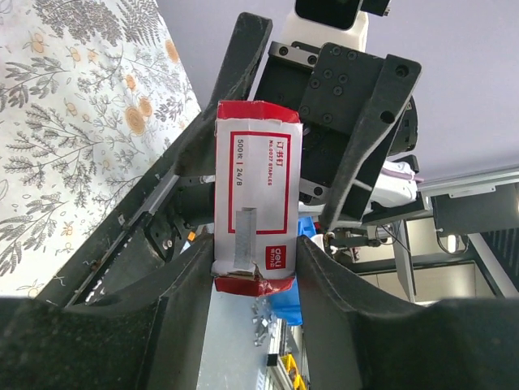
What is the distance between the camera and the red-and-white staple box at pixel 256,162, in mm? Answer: 137 mm
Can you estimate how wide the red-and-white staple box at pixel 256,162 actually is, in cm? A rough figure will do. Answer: 4 cm
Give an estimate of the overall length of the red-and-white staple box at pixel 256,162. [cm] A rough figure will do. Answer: 7 cm
